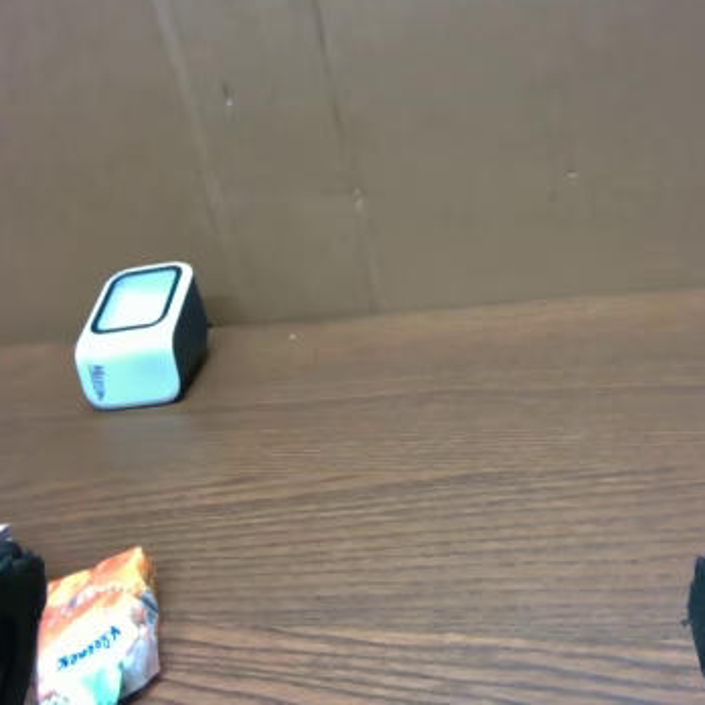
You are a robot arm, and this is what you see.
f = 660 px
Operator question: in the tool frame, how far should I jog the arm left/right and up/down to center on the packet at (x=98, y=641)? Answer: Move the gripper 129 mm to the left and 178 mm down.
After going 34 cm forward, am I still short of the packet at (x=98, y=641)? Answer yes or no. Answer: No.
